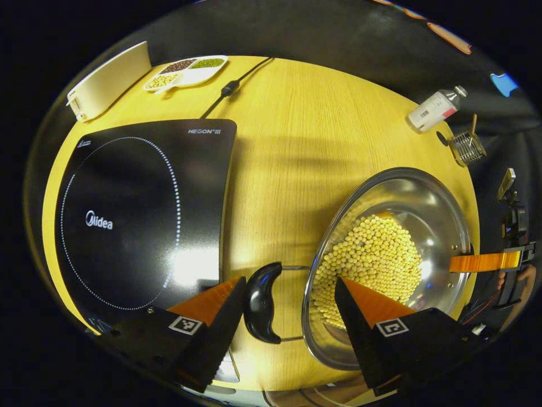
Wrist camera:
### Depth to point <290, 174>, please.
20.9 cm

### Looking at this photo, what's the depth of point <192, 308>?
8.6 cm

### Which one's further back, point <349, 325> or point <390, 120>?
Point <390, 120>

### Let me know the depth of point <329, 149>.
22.5 cm

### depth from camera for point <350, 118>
24.9 cm

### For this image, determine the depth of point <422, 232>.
18.5 cm

